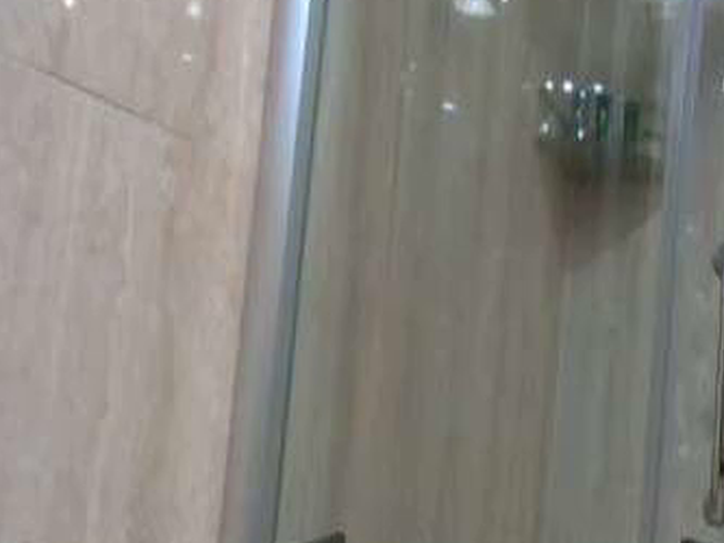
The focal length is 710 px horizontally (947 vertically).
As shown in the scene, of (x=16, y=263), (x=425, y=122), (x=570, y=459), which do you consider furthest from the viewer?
(x=570, y=459)

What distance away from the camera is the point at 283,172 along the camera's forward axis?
687 mm

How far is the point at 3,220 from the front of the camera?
20.80 inches

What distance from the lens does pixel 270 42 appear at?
2.340 ft

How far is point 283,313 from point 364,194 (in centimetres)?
12.5

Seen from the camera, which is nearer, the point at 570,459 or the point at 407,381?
the point at 407,381

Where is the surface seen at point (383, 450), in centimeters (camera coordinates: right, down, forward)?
(2.2, 11.5, 60.8)

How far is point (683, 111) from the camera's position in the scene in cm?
51.3

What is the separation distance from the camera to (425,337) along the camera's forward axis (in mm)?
629

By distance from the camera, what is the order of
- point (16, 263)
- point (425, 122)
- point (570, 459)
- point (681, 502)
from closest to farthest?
point (681, 502), point (16, 263), point (425, 122), point (570, 459)

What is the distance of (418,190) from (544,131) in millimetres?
617

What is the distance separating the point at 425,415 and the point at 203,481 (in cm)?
20.4

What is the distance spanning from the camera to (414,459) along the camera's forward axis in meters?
0.620

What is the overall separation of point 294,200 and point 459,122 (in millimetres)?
166

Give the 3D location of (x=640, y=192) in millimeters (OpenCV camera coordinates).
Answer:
(515, -112, 1242)

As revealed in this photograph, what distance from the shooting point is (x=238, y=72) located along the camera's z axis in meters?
0.683

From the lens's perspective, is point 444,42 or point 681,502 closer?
point 681,502

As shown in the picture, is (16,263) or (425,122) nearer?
(16,263)

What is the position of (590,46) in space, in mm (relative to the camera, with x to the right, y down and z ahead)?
(387, -285, 1154)

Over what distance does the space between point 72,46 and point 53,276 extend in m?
0.127

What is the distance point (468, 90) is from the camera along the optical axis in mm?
640

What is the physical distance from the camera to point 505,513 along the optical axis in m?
1.039

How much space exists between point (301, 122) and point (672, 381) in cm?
38.7
